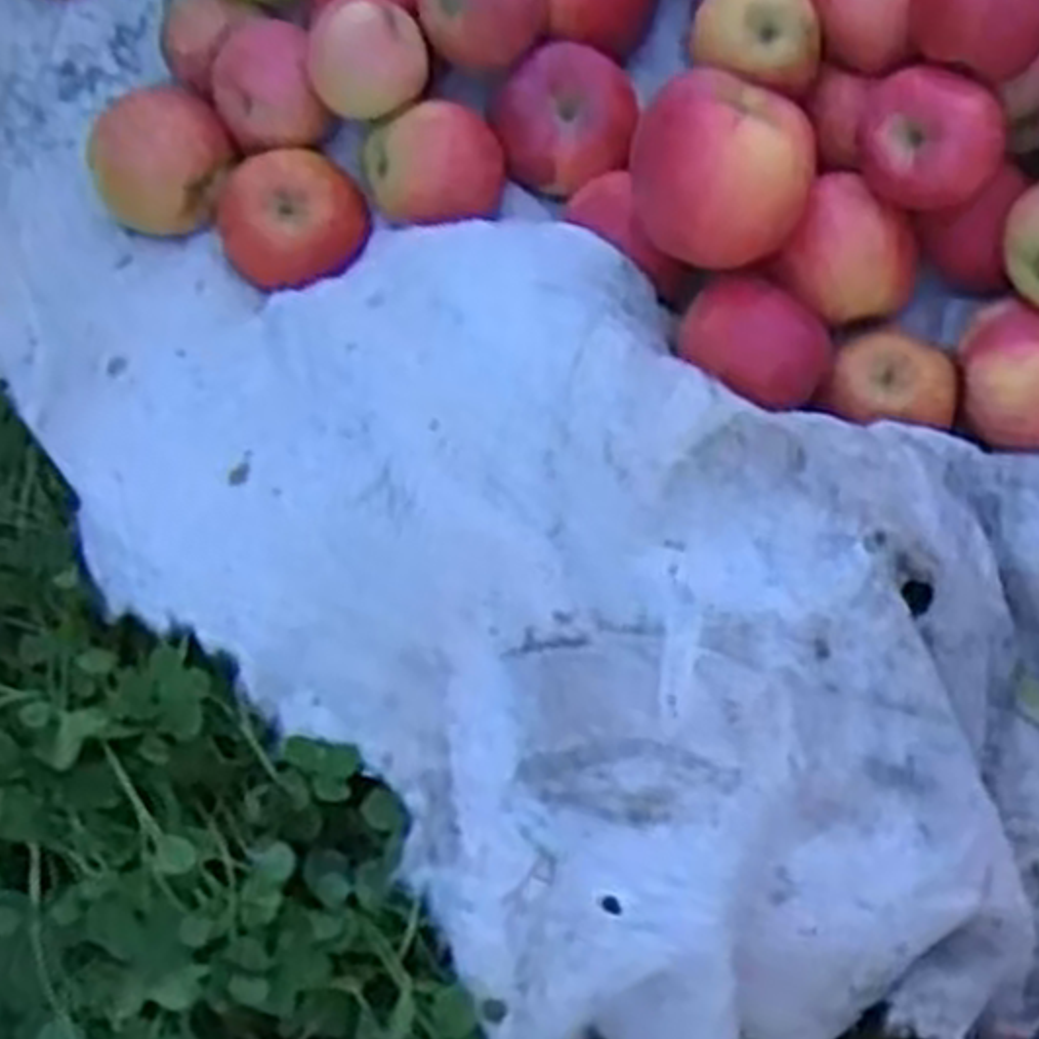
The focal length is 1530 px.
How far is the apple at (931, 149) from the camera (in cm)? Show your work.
Opposite edges: (924, 65), (924, 215)
Physical span: about 6.9 cm
Span in the image = 215 - 65 = 150 px
Distance = focal length * physical span / span in the image = 1530 * 6.9 / 150 = 70.4 cm
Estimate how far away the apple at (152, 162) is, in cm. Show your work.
Opposite edges: (161, 85), (161, 238)
Physical span: about 7.5 cm
Span in the image = 238 - 85 = 153 px
Distance = focal length * physical span / span in the image = 1530 * 7.5 / 153 = 75.0 cm
